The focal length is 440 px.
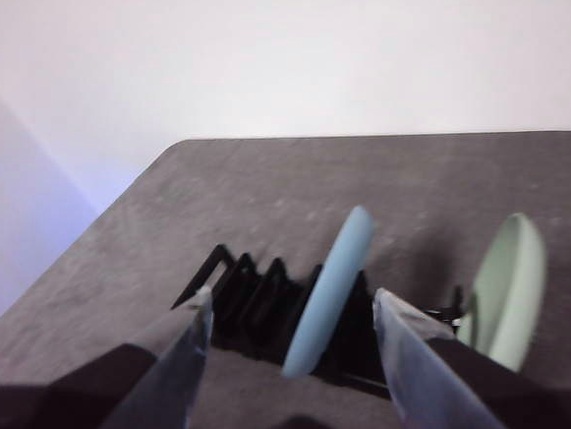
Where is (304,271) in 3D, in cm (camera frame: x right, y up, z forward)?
(2.8, -8.4, 65.2)

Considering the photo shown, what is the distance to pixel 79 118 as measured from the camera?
4.220ft

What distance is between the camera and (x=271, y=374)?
0.545m

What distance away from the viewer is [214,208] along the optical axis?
85.5cm

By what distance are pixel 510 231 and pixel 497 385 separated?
1.158 feet

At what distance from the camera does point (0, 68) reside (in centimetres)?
128.3

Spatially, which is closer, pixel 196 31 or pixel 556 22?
pixel 556 22

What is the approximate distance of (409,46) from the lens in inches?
27.72

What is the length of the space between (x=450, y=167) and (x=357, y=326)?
12.71 inches

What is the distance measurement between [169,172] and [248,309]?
583mm

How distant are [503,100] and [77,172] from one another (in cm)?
134.2

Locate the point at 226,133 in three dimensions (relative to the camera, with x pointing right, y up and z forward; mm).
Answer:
(-139, 192, 1051)

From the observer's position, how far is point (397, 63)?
734mm

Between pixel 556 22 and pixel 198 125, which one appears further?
pixel 198 125

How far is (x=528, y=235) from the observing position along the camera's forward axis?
0.337 meters

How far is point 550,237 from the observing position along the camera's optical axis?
21.41 inches

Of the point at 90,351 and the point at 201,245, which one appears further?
the point at 201,245
